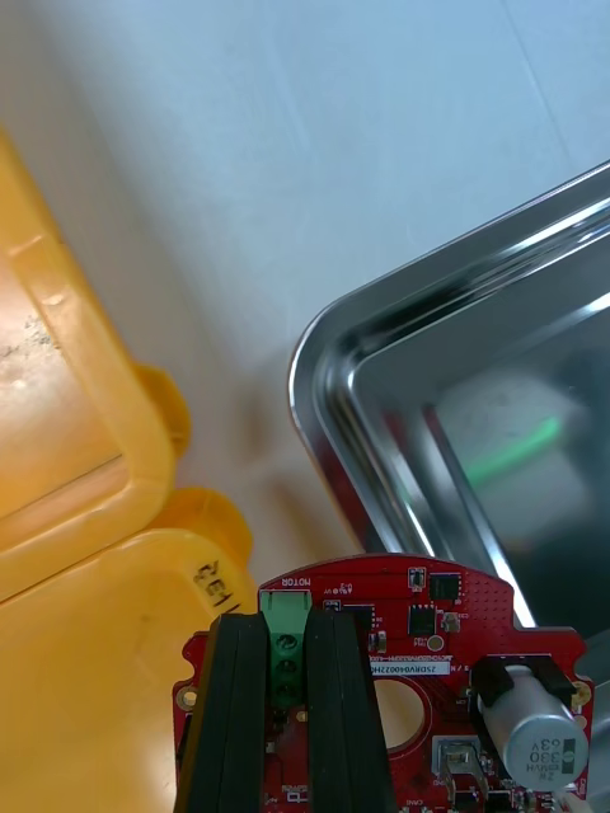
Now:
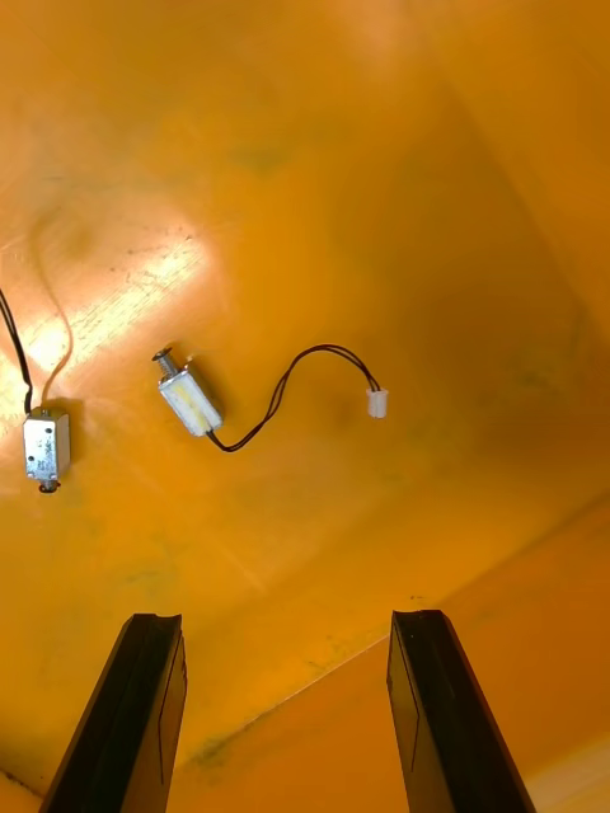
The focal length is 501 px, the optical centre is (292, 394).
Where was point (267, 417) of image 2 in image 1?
out of view
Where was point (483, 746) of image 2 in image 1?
on the gripper
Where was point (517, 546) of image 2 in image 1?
[43, 489]
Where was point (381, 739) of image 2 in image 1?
out of view
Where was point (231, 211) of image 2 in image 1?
out of view
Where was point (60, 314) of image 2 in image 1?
out of view
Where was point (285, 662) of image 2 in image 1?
out of view
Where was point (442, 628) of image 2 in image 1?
on the gripper
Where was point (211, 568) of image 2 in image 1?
out of view
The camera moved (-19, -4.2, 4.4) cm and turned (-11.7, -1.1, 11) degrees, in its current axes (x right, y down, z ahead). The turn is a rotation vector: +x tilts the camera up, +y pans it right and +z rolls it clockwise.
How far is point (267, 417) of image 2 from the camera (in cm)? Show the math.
Match in image 1: out of view, so can't triangulate
Estimated depth ≈ 16.7 cm
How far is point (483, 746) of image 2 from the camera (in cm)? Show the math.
Match in image 1: it moves with the camera, so can't triangulate
Estimated depth ≈ 7.2 cm
